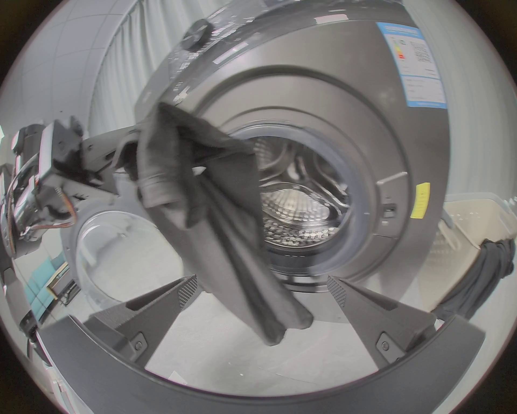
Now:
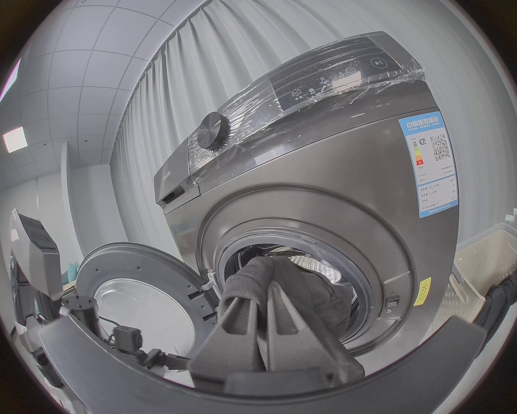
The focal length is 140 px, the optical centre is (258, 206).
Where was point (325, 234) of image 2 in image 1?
[312, 119]
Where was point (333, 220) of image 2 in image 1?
[320, 102]
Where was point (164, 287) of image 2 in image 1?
[147, 215]
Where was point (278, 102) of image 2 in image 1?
[264, 4]
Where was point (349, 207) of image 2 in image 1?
[336, 87]
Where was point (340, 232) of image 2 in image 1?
[328, 116]
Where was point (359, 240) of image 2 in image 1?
[349, 125]
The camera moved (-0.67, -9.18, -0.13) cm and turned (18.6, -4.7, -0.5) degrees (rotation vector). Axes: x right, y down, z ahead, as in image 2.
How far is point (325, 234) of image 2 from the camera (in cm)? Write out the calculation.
Match in image 1: (312, 119)
Lens distortion: too large to triangulate
Depth ≈ 17.3 cm
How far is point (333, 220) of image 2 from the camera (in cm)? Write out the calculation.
Match in image 1: (320, 102)
Lens distortion: too large to triangulate
Depth ≈ 16.1 cm
